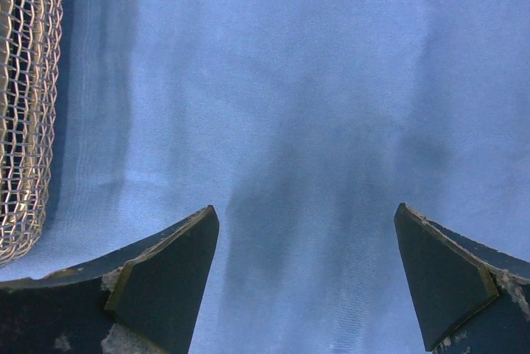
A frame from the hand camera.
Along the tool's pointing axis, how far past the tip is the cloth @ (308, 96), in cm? 5.7 centimetres
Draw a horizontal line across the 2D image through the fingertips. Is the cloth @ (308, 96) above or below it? above
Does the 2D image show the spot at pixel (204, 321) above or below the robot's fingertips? below
